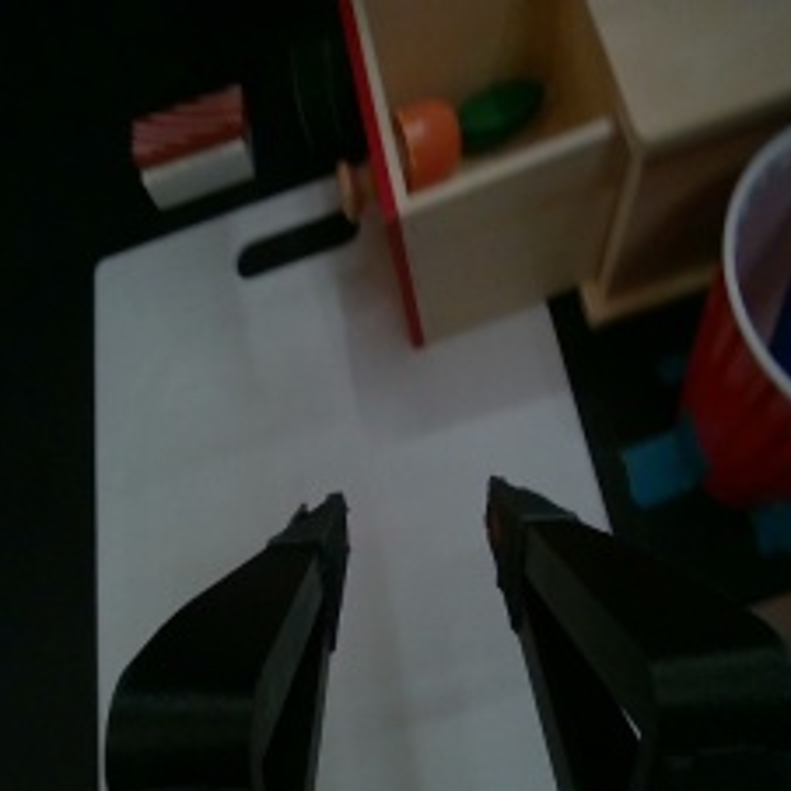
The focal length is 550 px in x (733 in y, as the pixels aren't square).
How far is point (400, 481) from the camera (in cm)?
29.4
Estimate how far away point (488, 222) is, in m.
0.25
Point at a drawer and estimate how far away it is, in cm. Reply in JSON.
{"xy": [523, 222], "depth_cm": 25.2}
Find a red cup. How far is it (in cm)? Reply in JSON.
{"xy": [764, 435], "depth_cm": 20.0}
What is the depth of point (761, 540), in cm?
25.6
